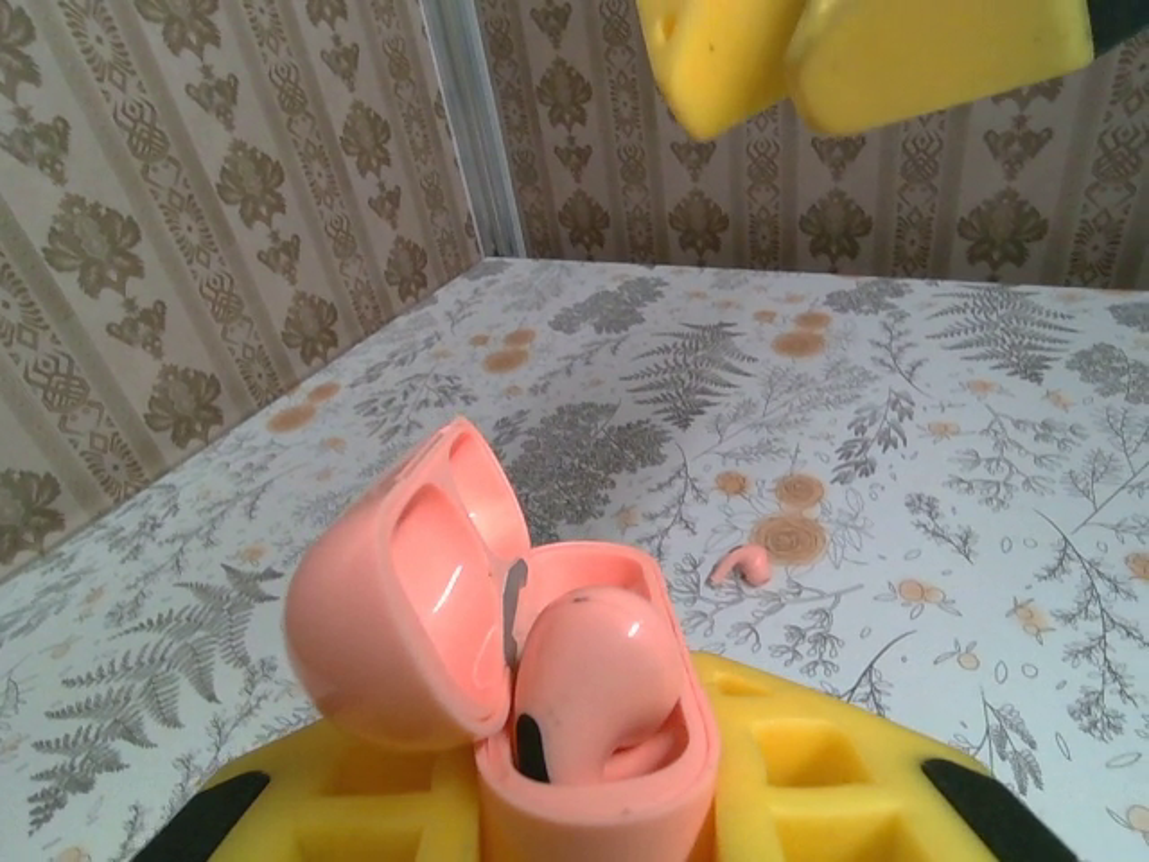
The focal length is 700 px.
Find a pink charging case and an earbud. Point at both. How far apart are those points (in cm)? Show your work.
Pink charging case: pixel (397, 638), depth ≈ 4.9 cm
Earbud: pixel (600, 677), depth ≈ 5.9 cm
Offset across the image ≈ 1.6 cm
Depth offset = 5.9 - 4.9 = 1.0 cm
Straight-line distance = sqrt(offset across the image^2 + depth offset^2) = sqrt(1.6^2 + 1.0^2) = 1.9 cm
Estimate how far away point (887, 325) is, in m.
0.54
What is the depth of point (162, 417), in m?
0.56
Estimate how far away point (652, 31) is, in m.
0.13
